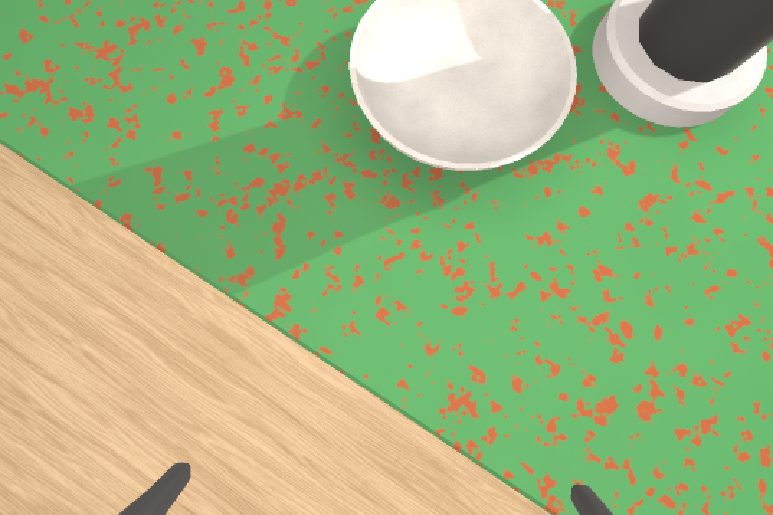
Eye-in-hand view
how far do I still have to push forward to be even with the bowl at (462, 69)
(in centimeters) -> 18
Compute the lateral displacement of the bowl at (462, 69) from the center of the fingertips. (in centimeters) -> right: 4
How far must the jaws travel forward to reach the level of the spot at (415, 174)? (in centimeters) -> 17
can u tell if the spot at (415, 174) is left or right of gripper -> right
How far across, left or right, is the spot at (311, 256) from the jaws? (in centimeters) -> left: 4
